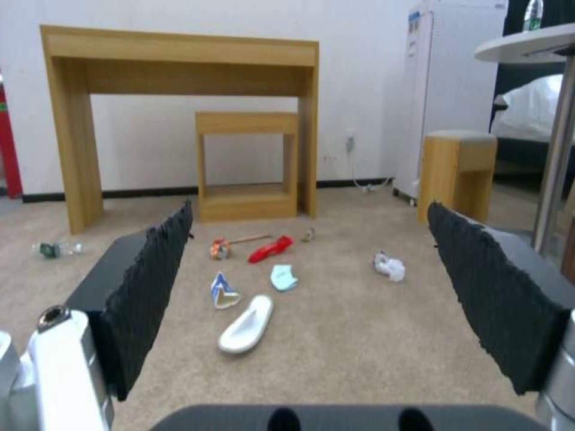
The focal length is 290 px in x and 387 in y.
Estimate the distance between the camera and pixel (371,288). Reply in plain English.
The z-distance from the camera to pixel (371,288) is 1.11 m.
How far does the camera sit from pixel (144,193)? Reply in plain English.
In camera coordinates, pixel (144,193) has a depth of 2.14 m.
I want to know how far pixel (271,197) is from the camera. Reply in plain English.
From where the picture was taken, pixel (271,197) is about 1.77 m away.
Estimate how far from the lens pixel (200,373) is. Reply in plain English.
The camera depth at pixel (200,373) is 0.75 m.
From where this photo was taken, how far away is pixel (386,198)? Reply in plain English.
Pixel (386,198) lies at roughly 2.19 m from the camera.
depth from camera for pixel (212,180)
Reply in plain English.
The distance between the lens and pixel (212,180) is 2.23 m.
Let me know the depth of pixel (208,367). Reply in plain English.
Pixel (208,367) is at a depth of 0.77 m.
